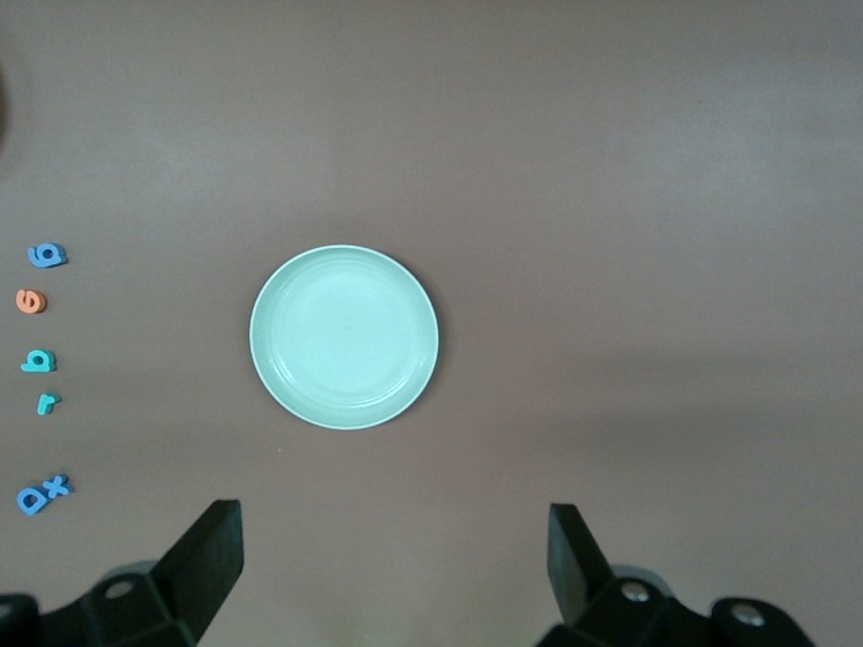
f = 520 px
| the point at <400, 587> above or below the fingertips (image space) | below |
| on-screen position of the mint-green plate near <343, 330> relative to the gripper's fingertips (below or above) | above |
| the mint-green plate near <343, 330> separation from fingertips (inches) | 16.5 |
